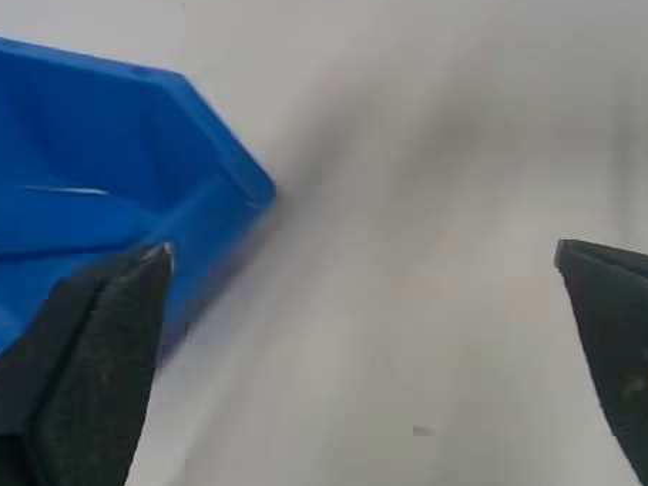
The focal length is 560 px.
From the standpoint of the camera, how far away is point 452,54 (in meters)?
0.386

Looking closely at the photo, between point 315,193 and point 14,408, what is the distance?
235 millimetres

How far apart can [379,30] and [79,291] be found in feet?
1.277

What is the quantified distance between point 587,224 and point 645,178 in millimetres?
51

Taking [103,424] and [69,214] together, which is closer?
[103,424]

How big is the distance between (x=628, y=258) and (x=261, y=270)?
0.182 m

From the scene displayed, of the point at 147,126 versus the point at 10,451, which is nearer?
the point at 10,451

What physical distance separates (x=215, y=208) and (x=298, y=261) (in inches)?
1.94

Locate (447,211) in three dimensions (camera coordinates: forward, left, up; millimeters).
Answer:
(275, -61, 16)

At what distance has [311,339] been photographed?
0.225 m

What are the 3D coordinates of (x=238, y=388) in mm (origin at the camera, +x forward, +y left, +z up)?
(211, 32, -54)

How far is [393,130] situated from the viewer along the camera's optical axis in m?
0.327

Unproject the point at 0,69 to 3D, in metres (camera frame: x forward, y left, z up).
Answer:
(0.276, 0.163, 0.088)

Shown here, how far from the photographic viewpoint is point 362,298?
9.39 inches

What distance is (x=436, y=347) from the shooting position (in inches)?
8.54

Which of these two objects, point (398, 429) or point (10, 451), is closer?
point (10, 451)

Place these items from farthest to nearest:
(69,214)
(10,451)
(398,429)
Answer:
(69,214) → (398,429) → (10,451)

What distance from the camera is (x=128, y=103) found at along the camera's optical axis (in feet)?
0.786

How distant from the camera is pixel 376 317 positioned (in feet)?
0.758

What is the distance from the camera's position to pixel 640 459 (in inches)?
3.15

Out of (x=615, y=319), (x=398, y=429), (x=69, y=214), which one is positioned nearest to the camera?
(x=615, y=319)

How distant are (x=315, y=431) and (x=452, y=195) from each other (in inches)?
5.54

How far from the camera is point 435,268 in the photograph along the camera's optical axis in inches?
9.77
